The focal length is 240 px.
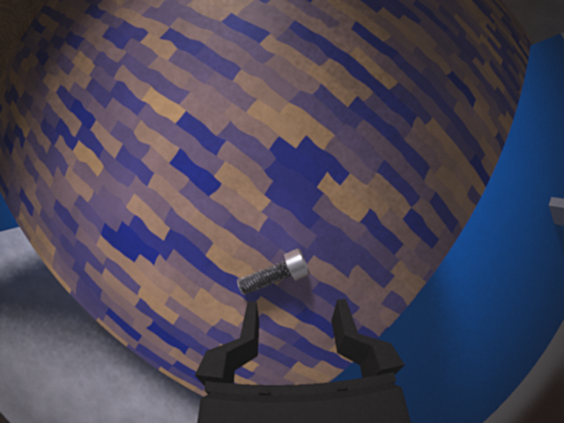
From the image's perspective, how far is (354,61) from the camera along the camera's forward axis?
7.43 inches

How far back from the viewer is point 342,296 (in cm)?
21.8

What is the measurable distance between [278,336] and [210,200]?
0.15 metres

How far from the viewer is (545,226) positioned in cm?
115.4

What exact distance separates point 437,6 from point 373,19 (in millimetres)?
122

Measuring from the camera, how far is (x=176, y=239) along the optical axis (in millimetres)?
205

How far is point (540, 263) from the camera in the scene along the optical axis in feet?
3.94

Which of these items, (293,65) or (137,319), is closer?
(293,65)

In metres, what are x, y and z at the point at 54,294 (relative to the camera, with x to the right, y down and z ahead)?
(-0.601, 0.220, 0.391)

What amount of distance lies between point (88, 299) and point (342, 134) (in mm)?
342

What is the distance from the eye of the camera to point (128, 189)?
0.646 feet

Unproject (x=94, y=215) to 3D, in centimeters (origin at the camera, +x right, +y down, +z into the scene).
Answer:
(-20.0, 0.4, 19.9)

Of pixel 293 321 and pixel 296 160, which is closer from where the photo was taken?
pixel 296 160

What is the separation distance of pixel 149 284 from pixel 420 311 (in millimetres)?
1451

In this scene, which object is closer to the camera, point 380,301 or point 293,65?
point 293,65

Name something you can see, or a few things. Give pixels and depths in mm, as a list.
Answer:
- bolt (276, 272): 193 mm

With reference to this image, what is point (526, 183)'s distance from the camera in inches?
42.99

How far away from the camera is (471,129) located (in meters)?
0.20
